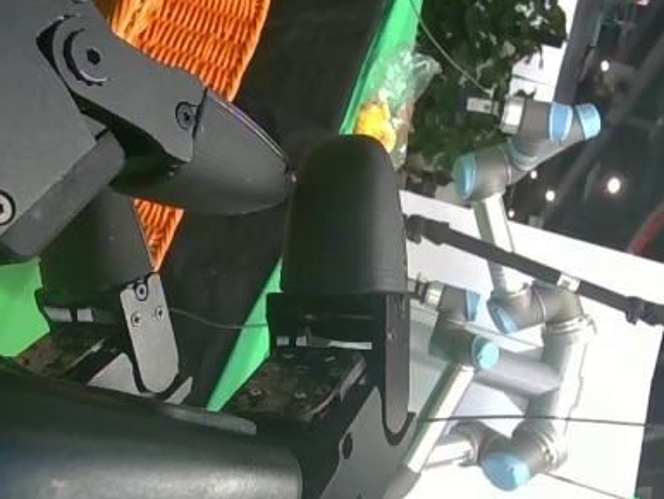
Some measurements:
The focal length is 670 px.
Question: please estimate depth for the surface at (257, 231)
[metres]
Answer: 0.997 metres.

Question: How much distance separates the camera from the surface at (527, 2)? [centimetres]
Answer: 455.4 centimetres.

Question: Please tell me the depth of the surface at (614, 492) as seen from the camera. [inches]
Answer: 75.9 inches.

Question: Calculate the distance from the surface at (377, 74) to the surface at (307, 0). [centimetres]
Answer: 17.3 centimetres.

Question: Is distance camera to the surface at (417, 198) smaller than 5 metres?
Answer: Yes.

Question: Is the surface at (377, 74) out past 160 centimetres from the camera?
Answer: No.

